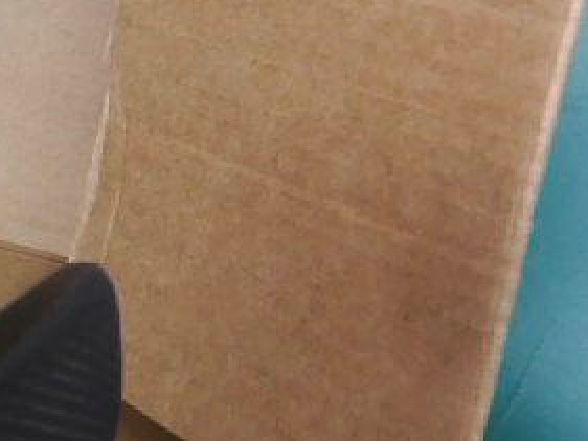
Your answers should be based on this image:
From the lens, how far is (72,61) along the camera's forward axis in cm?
27.4

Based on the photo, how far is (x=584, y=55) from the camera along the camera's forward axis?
253mm

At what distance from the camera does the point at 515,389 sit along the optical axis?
10.48 inches

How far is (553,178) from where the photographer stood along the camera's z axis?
0.846 ft

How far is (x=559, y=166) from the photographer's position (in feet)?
0.843

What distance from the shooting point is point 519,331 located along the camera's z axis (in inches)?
10.41

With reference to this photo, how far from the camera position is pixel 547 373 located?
0.264 meters

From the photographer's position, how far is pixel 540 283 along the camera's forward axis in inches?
10.30
